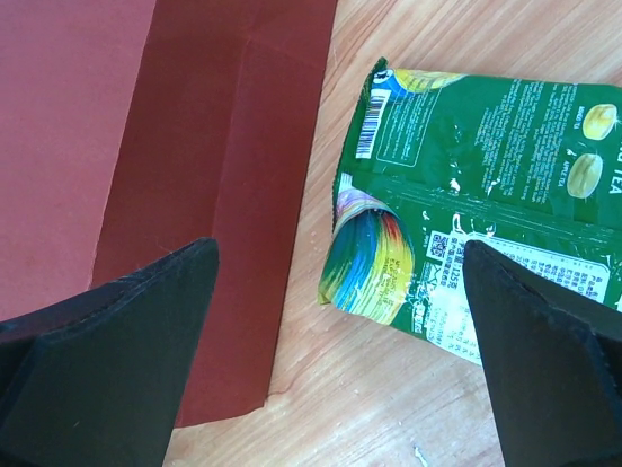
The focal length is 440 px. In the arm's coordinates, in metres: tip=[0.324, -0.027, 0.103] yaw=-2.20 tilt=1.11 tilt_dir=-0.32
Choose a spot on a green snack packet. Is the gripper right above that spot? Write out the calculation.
Green snack packet: pixel (589, 182)
Spot straight below the gripper: (409, 254)
Gap right in the picture: about 0.074 m
Gap up in the picture: about 0.027 m
Picture right, in the arm's axes = (cos(yaw), sin(yaw)) = (cos(-2.20), sin(-2.20)) = (-0.589, -0.808)
Picture up, in the arm's axes = (-sin(yaw), cos(yaw)) = (0.808, -0.589)
Move = gap right * picture right + gap up * picture up = 0.074 * (-0.589, -0.808) + 0.027 * (0.808, -0.589) = (-0.022, -0.076) m
Target = tip + move = (0.324, -0.027) + (-0.022, -0.076) = (0.302, -0.103) m
Distance to move = sqrt((-0.022)^2 + (-0.076)^2) = 0.079 m
Lined up (within 0.02 m)? 0.079 >= 0.02, so no
